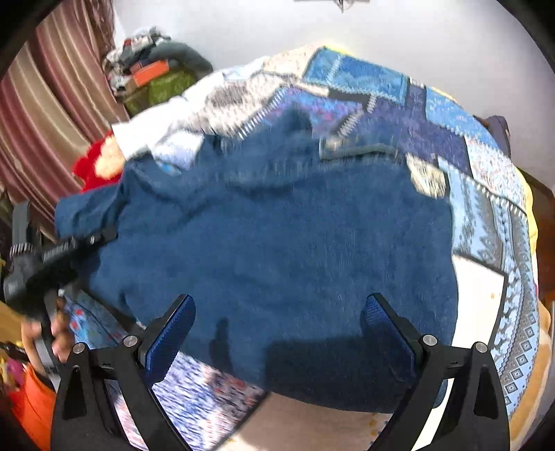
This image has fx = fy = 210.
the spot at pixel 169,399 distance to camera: 140 mm
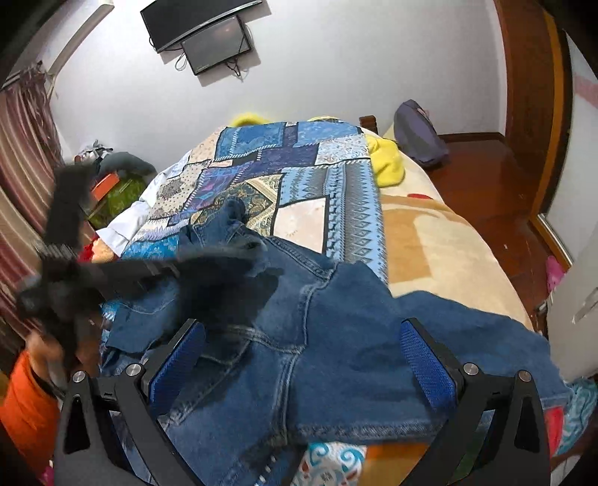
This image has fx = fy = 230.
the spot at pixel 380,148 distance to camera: 476 mm
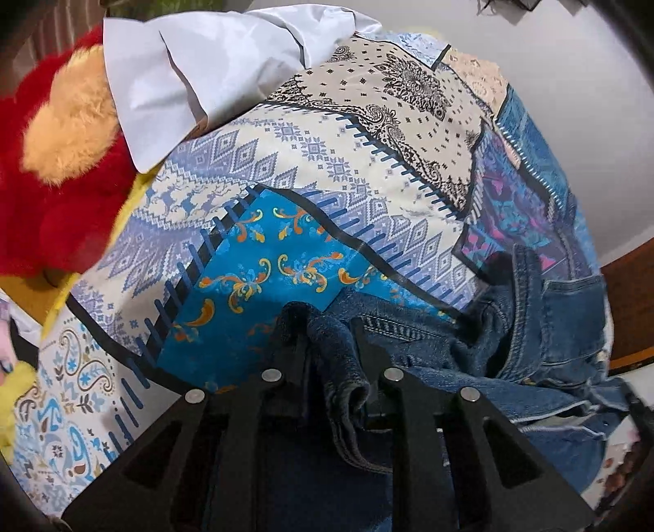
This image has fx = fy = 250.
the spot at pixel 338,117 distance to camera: 187 mm
